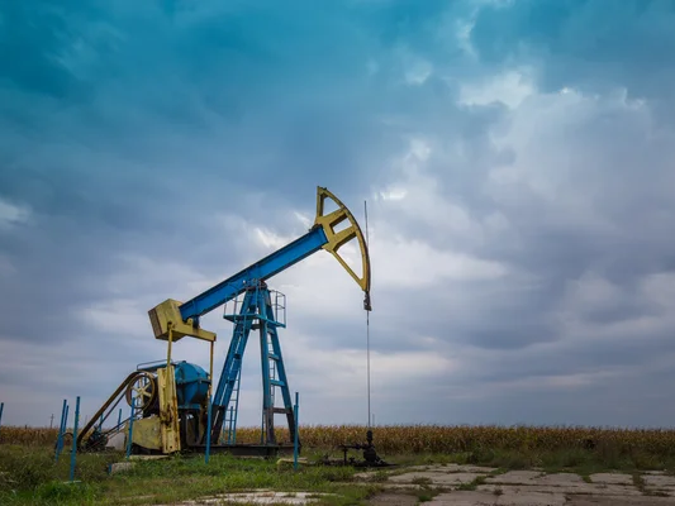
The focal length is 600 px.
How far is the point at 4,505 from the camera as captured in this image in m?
7.04

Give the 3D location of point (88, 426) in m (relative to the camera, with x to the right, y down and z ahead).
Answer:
(-6.77, 4.73, 16.30)

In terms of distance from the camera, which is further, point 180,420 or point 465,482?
point 180,420

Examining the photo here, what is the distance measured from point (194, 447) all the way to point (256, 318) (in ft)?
11.1

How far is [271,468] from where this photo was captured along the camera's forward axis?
1105 centimetres

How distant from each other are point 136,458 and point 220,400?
2.52 metres

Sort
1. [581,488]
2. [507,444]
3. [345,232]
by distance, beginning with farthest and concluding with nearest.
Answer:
[507,444], [345,232], [581,488]

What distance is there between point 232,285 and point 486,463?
7.46m

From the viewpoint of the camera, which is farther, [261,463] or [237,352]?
[237,352]

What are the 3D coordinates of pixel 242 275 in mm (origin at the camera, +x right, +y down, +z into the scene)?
(-2422, 567, 15304)

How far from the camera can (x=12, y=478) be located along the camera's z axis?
874cm

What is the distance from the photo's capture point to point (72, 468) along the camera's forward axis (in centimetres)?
913

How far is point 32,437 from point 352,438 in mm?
13223

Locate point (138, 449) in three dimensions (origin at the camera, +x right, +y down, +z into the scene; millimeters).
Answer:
(-4770, 4726, 14412)

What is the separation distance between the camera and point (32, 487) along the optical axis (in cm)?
850

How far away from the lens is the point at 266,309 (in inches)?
594

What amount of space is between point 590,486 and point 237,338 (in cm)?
870

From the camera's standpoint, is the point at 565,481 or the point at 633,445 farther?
the point at 633,445

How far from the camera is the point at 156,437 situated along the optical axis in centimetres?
1398

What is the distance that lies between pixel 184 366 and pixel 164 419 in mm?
1625

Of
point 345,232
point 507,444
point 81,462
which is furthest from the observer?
point 507,444

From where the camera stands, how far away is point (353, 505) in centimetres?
674

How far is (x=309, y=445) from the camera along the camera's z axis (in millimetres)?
20049
